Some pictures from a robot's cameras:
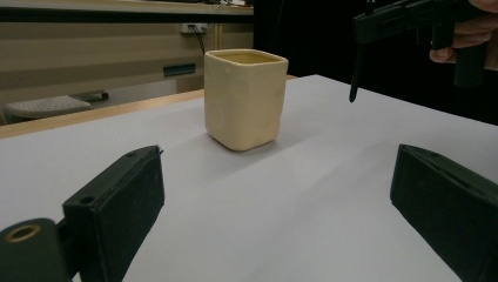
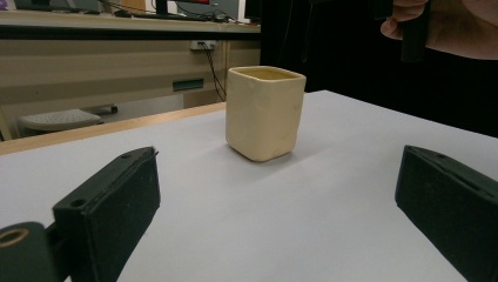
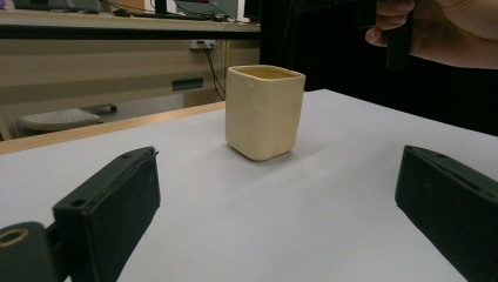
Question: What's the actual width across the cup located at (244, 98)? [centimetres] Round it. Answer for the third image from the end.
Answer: I'd say 10 centimeters.

